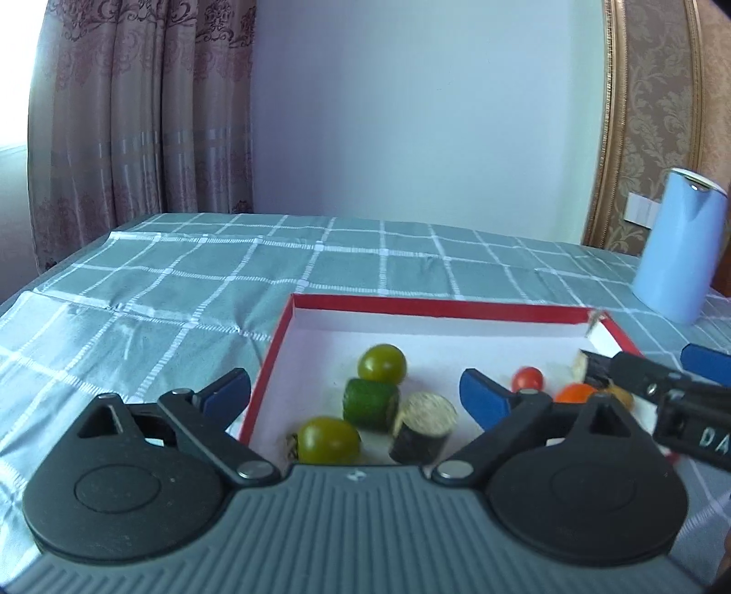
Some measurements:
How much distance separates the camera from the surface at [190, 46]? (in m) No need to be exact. 0.72 m
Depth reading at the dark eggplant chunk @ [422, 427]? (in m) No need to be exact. 0.17 m
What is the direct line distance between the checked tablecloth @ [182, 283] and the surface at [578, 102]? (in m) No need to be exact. 1.14 m
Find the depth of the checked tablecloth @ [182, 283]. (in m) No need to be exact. 0.36 m
